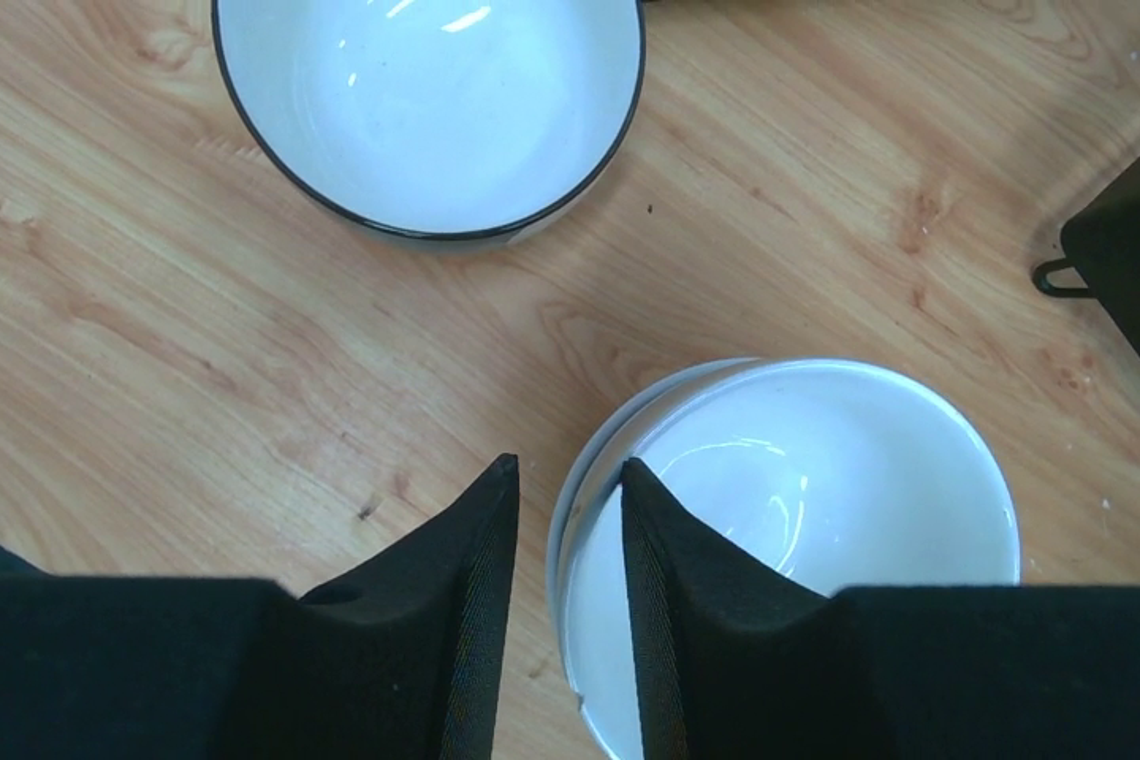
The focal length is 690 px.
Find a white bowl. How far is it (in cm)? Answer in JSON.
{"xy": [437, 110], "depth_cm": 23.3}
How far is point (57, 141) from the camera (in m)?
0.226
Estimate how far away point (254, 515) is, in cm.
23.3
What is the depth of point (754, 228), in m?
0.256
